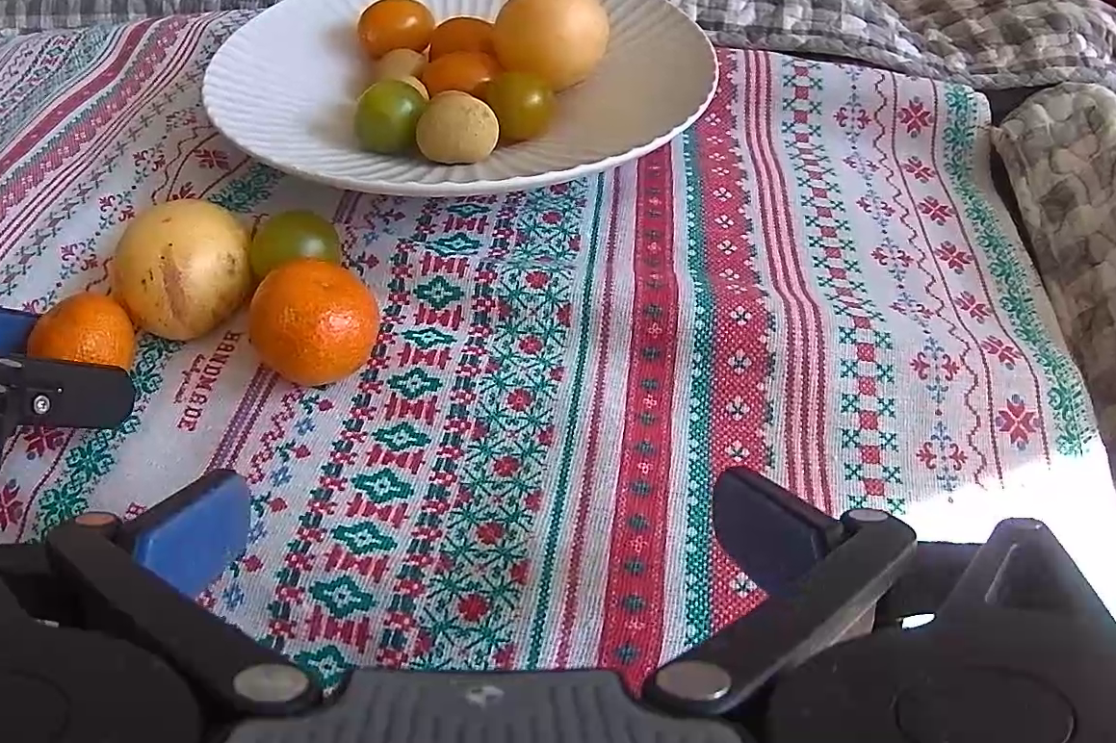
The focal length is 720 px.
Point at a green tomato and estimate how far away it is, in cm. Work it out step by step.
Pixel: (296, 233)
Edge pixels: (250, 250), (336, 233)
Apparent span = √((336 - 250)² + (250 - 233)²) = 88 px
True span ≈ 2.9 cm
Depth = focal length · true span / apparent span = 720 · 2.9 / 88 = 23.7 cm
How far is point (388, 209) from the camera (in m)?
0.27
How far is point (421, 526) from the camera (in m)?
0.18
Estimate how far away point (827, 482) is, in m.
0.18
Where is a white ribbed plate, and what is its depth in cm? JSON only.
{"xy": [285, 81], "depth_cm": 29.5}
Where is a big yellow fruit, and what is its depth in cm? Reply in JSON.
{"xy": [184, 259], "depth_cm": 20.9}
